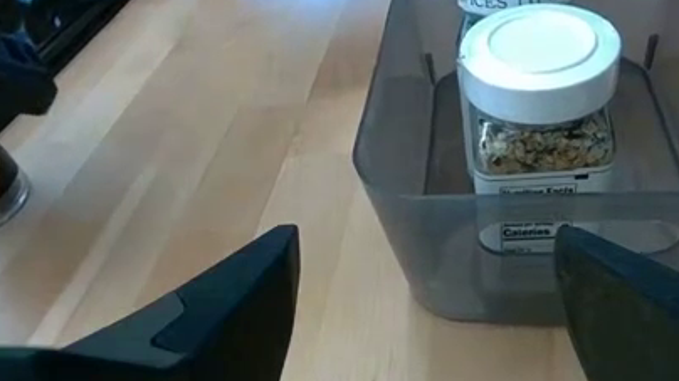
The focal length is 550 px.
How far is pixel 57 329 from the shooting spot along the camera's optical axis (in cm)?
26.6

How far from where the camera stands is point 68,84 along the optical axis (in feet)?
1.461

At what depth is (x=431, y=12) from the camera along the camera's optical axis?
300 mm

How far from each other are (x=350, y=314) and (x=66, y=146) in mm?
252

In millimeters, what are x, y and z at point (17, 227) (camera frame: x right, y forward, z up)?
(-189, 328, -21)

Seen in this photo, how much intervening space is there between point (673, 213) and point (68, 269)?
27.9 centimetres

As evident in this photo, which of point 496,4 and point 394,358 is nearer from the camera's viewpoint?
point 496,4

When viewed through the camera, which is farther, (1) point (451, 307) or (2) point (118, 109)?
(2) point (118, 109)

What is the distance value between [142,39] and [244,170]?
0.232m

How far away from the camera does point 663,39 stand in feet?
0.889

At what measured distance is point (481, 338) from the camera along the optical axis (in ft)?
0.702

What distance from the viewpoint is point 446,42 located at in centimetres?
31.3

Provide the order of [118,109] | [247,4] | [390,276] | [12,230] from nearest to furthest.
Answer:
[390,276] → [12,230] → [118,109] → [247,4]

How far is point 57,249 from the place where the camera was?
1.006 ft

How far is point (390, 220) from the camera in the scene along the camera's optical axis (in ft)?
0.582

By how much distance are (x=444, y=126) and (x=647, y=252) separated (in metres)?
0.155

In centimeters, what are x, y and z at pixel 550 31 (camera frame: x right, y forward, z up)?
(6.2, 15.3, 4.7)
